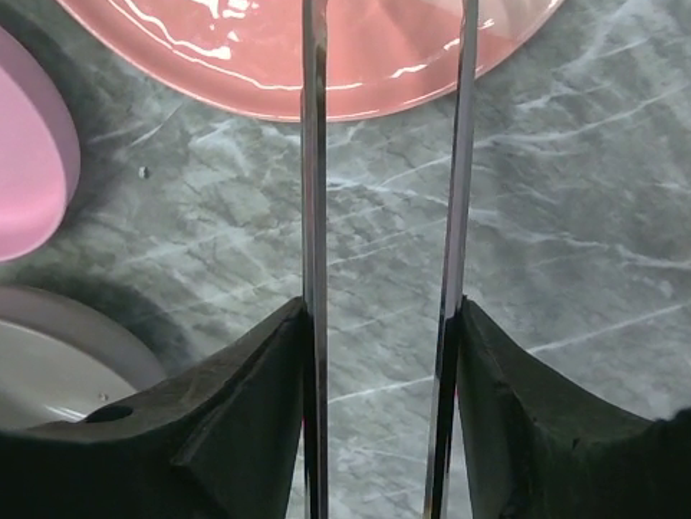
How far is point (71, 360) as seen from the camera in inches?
11.33

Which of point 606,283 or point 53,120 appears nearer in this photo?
point 53,120

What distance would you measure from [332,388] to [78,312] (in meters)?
0.120

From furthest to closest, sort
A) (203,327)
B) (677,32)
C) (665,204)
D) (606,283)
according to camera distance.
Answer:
(203,327) > (606,283) > (665,204) > (677,32)

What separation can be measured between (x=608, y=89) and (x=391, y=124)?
83mm

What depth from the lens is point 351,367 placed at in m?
0.279

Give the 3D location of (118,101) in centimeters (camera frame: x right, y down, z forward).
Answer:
(-8.7, -6.1, 22.5)

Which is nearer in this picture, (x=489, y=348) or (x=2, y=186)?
(x=489, y=348)

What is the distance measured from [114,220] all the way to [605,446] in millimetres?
243

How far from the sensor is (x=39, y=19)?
0.213m

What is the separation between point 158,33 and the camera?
20.2 cm

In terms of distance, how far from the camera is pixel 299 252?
0.250 m

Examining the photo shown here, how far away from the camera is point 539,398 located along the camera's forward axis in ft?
0.264

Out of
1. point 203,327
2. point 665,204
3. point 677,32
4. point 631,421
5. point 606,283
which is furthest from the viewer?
point 203,327

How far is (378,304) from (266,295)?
5.1 centimetres

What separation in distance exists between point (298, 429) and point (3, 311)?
151 millimetres

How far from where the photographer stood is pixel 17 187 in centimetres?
24.1

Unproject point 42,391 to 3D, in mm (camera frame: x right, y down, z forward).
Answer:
(-152, 66, 301)

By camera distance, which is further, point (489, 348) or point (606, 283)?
point (606, 283)

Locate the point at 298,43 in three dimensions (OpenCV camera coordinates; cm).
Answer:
(-1.6, -7.6, 19.8)

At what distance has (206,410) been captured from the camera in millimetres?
80

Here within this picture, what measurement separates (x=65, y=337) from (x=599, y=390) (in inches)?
9.42

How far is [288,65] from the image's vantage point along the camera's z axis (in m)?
0.202
